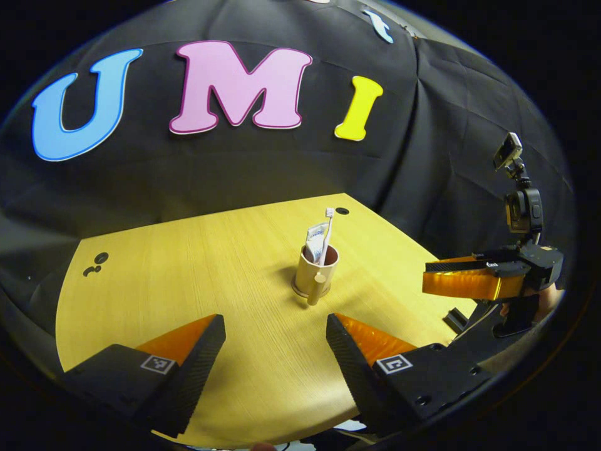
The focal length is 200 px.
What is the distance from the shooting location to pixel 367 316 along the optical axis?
1.195 feet

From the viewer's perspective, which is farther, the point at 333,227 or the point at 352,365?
the point at 333,227

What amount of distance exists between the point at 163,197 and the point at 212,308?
0.384m

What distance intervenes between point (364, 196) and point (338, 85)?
1.904ft

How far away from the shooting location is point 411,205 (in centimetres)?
88.8

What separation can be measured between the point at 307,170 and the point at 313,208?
0.161 m

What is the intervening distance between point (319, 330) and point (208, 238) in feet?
1.270

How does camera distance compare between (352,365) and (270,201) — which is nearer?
(352,365)

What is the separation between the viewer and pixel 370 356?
0.081 metres

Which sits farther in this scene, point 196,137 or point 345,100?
point 345,100

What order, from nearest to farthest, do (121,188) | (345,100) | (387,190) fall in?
1. (121,188)
2. (345,100)
3. (387,190)

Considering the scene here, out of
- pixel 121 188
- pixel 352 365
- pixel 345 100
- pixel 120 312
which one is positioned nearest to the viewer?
pixel 352 365

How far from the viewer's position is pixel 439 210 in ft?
2.679

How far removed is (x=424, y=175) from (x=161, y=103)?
3.362ft

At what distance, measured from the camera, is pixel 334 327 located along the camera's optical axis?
4.83 inches

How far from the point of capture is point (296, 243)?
1.799 feet

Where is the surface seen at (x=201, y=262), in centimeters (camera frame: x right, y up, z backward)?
(-23.4, -9.9, -43.0)

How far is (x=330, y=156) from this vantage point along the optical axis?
2.204 ft

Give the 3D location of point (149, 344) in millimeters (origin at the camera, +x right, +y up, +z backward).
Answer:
(-84, -78, -71)

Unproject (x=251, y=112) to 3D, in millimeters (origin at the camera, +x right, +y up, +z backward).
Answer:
(-116, 334, -432)

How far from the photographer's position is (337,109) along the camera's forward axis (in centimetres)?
54.1

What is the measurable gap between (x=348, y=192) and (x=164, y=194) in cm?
71.0

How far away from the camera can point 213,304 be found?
336 millimetres
